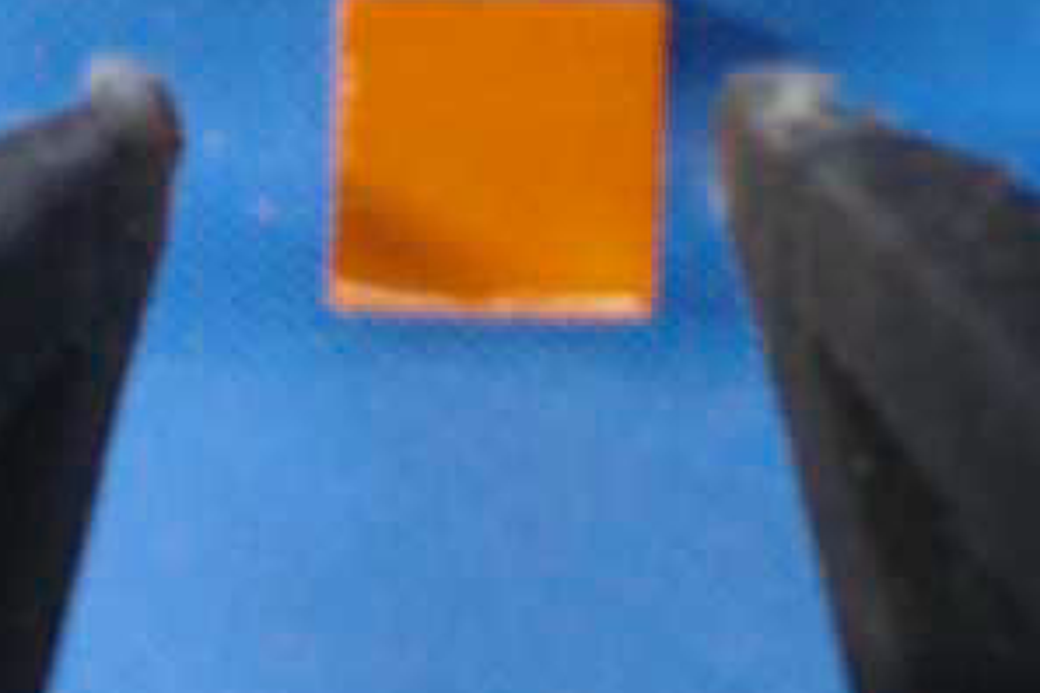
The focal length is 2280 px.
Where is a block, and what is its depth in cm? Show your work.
Location: (502, 141)
Endpoints: (337, 141), (659, 150)
Apparent span = sqrt((659 - 337)^2 + (150 - 141)^2) = 322 px
True span ≈ 2.5 cm
Depth = focal length * true span / apparent span = 2280 * 2.5 / 322 = 17.7 cm
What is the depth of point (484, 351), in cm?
20.3
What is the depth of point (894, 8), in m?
0.20
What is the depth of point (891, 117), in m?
0.20
